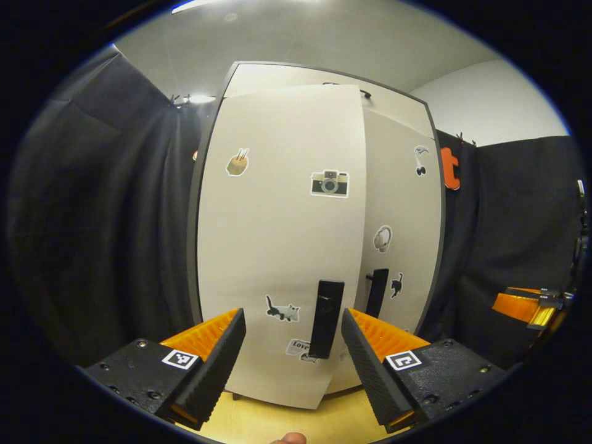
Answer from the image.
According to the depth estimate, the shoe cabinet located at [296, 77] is 331 millimetres from the camera.
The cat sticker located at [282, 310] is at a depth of 253 millimetres.
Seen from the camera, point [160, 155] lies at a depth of 675 millimetres.
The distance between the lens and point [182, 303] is 702 millimetres.
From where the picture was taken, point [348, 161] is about 246 millimetres away.
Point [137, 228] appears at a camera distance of 606 millimetres.
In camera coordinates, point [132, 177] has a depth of 540 millimetres.
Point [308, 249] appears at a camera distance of 251 millimetres.
